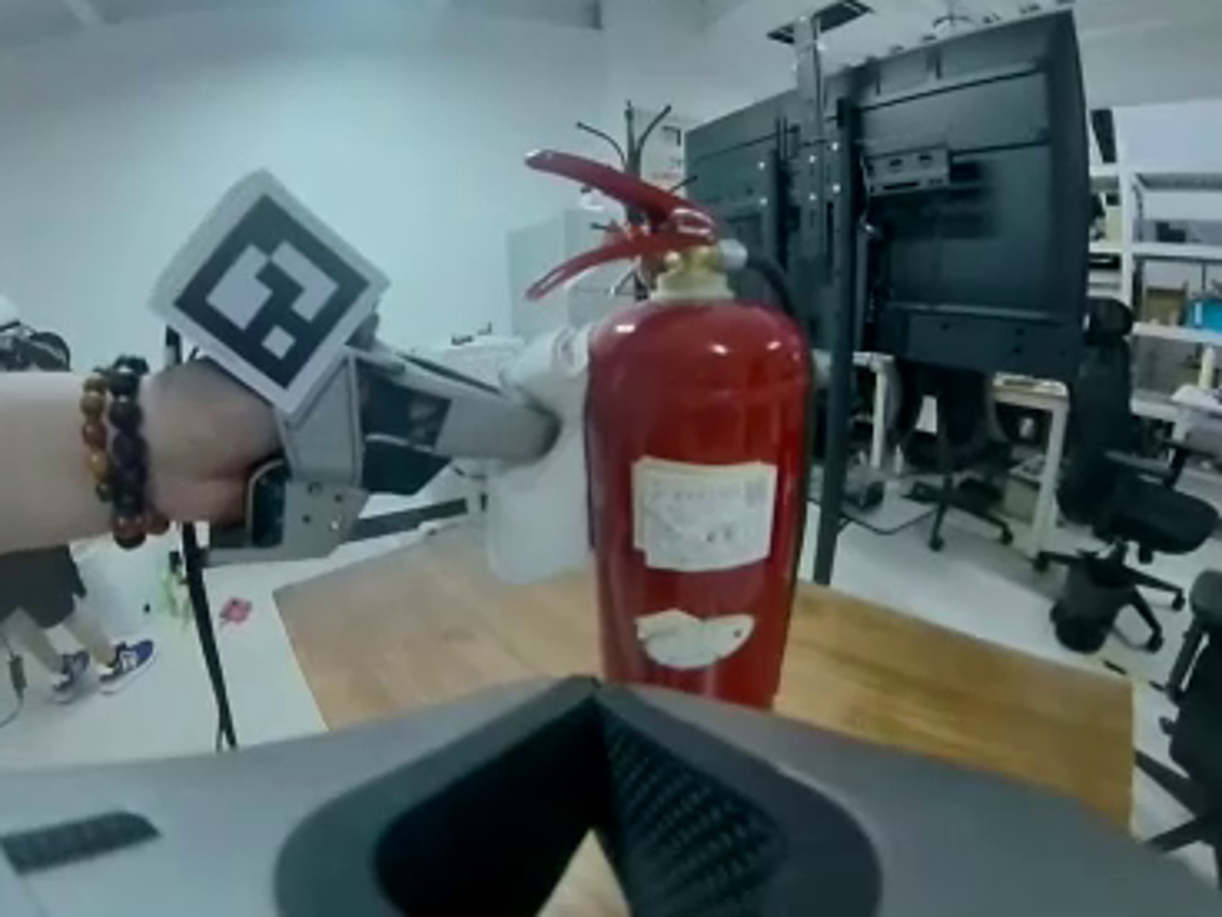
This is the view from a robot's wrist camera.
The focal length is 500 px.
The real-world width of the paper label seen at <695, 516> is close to 7.1 centimeters.
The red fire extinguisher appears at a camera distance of 22.9 centimeters.
